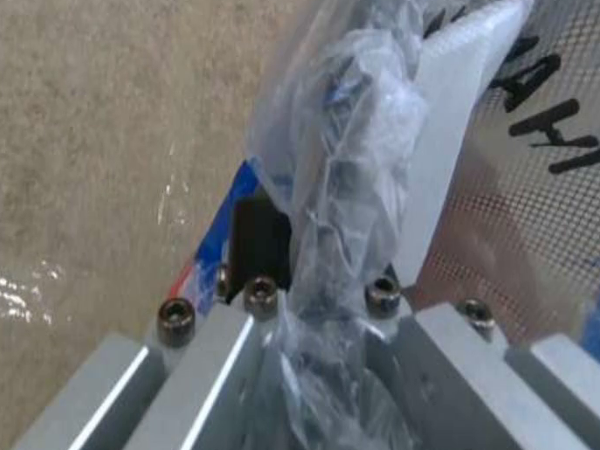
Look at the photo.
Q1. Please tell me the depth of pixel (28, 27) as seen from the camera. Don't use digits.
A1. Forty-two centimetres

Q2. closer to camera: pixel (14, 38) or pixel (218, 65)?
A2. Pixel (14, 38)

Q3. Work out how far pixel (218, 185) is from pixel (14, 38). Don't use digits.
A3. Twenty-four centimetres

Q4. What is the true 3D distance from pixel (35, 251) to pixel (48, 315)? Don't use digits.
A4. Five centimetres

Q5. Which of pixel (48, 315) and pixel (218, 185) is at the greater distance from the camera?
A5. Pixel (218, 185)

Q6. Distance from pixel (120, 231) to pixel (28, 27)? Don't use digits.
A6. Twenty centimetres

